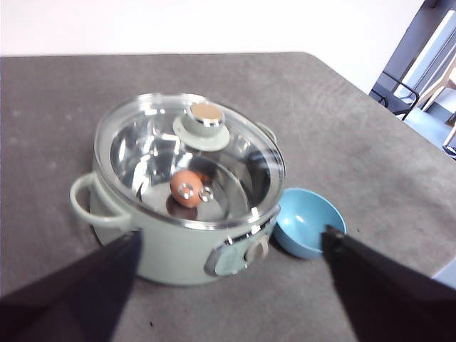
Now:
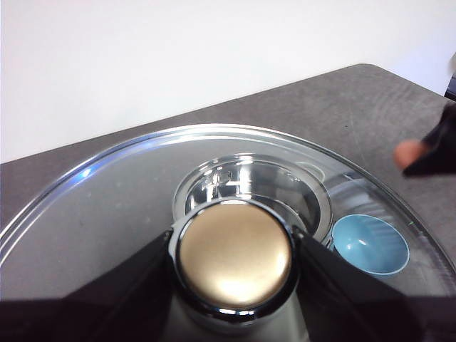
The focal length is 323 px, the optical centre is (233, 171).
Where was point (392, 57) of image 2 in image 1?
[330, 54]
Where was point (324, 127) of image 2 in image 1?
[266, 103]
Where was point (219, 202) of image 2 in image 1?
moved
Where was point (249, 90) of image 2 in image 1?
[192, 49]
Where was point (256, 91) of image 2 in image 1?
[199, 52]
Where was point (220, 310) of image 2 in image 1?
moved
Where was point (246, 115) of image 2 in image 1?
[187, 73]
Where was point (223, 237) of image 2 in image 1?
moved
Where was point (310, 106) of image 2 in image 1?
[254, 80]
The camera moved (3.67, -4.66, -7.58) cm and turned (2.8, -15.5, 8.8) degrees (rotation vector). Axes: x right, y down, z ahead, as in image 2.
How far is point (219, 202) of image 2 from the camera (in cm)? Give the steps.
Match in image 1: it moved, so can't triangulate
Depth by eye ≈ 11.3 cm
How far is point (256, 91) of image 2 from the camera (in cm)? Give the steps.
Match in image 1: (199, 52)
Lens distortion: small
Corrected for the turn = (199, 52) rotated by (-2.8, 15.5, -8.8) degrees = (270, 69)
Shift in y = 69 − 91 = -22 px
Pixels from centre = 69 − 171 = -102 px
Depth = (focal length × move down − pixels from centre × move ahead) / shift = (323 × (-4.66) − (-102) × (-7.58)) / (-22) = (-1505.18 − 773.16) / (-22) = -2278.34 / (-22) = 103.6 cm
